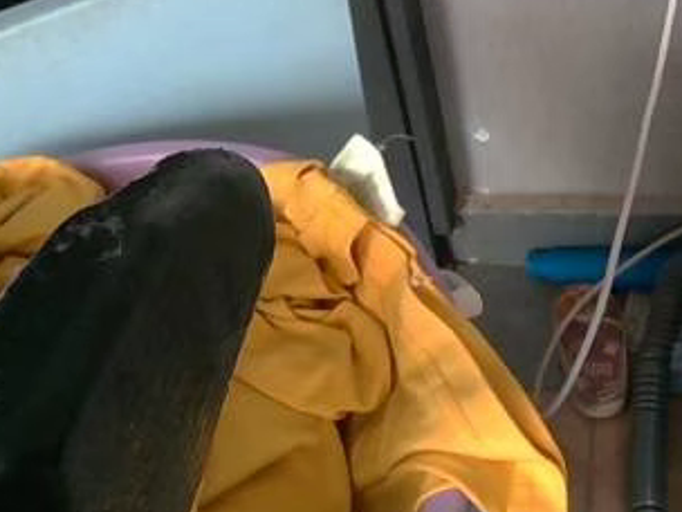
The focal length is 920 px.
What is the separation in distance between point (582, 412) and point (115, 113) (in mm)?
643

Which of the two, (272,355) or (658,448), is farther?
(658,448)

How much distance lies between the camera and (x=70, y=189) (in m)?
0.440

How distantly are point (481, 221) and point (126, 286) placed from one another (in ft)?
3.265

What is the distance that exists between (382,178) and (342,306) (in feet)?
0.176

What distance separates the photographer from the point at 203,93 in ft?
1.645

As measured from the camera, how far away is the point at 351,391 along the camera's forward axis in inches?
13.92

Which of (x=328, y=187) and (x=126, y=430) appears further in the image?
(x=328, y=187)

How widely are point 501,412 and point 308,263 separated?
0.117 m

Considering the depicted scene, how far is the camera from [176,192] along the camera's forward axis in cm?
8.8

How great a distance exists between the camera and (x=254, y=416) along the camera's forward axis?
34.5 centimetres

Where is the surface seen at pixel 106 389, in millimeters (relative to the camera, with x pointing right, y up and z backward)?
(-16, -9, -68)

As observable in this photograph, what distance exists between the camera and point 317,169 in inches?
15.30

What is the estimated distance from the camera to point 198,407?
0.088 meters

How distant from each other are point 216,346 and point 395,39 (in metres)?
0.841

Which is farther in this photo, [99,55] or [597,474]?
[597,474]

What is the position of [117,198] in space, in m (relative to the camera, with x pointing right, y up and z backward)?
(-0.020, 0.005, -0.087)

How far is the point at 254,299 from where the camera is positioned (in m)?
0.107

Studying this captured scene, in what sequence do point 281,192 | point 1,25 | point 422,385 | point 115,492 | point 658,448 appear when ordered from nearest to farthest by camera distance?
1. point 115,492
2. point 422,385
3. point 281,192
4. point 1,25
5. point 658,448

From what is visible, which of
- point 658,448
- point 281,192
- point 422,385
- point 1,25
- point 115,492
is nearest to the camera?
point 115,492

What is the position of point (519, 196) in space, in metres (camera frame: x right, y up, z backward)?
(0.208, 0.069, -1.053)

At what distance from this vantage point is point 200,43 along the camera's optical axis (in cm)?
49.0

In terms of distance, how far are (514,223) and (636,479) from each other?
311mm
